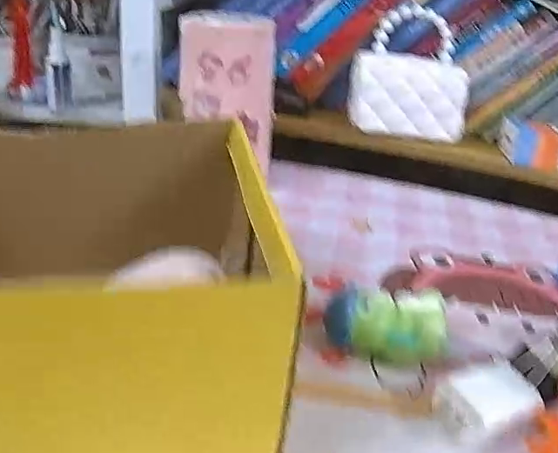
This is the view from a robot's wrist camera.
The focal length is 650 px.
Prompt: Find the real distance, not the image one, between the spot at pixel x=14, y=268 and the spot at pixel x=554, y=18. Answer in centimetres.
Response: Roughly 62.7 centimeters

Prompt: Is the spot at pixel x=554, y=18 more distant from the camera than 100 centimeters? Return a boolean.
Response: False

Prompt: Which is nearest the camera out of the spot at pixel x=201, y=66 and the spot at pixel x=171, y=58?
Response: The spot at pixel x=201, y=66

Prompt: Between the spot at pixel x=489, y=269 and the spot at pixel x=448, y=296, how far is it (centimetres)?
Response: Roughly 7.6 centimeters

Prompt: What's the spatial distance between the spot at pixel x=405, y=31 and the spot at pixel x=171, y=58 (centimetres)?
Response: Roughly 27.2 centimeters

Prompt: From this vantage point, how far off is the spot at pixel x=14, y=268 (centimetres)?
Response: Roughly 44.6 centimeters

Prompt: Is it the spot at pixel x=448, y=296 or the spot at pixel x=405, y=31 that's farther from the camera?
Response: The spot at pixel x=405, y=31

